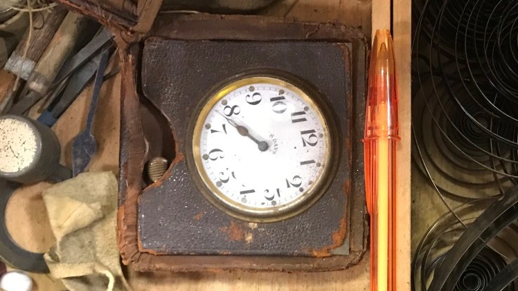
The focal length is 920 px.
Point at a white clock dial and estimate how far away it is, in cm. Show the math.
Position in the image: (262, 147)
Opposite edges: (218, 91), (309, 204)
Apparent size = √((309 - 218)² + (204 - 91)²) = 145 px
Real size ≈ 4.9 cm
Depth = focal length · real size / apparent size = 920 · 4.9 / 145 = 31.1 cm
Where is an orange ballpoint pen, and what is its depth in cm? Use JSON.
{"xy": [379, 261], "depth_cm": 26.8}
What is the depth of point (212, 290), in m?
0.329
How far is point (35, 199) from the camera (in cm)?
32.7
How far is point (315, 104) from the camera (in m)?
0.306
